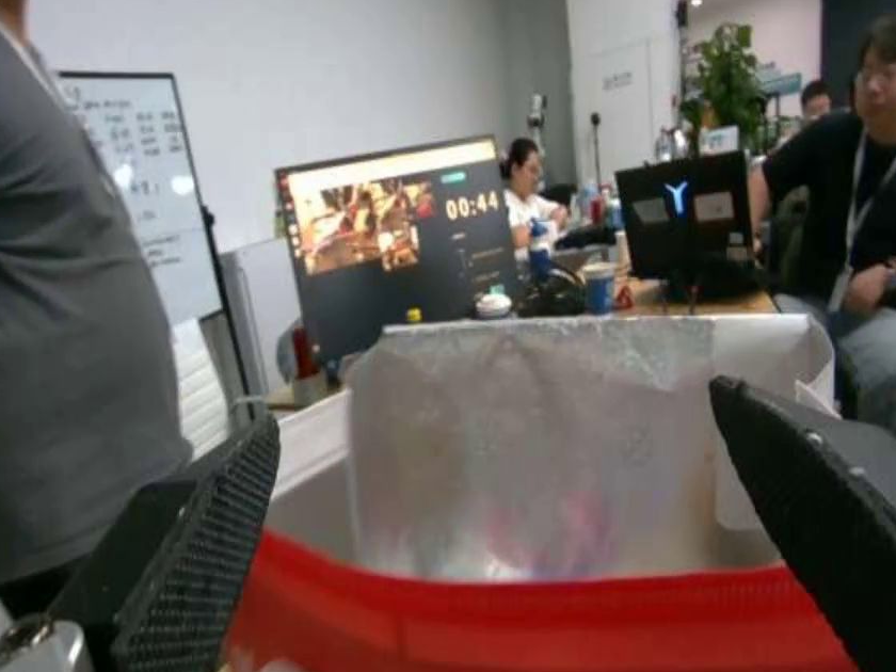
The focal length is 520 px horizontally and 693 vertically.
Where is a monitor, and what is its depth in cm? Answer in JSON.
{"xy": [400, 236], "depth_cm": 132.6}
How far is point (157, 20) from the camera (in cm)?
243.3
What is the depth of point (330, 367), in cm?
127.3
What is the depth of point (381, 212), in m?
1.305
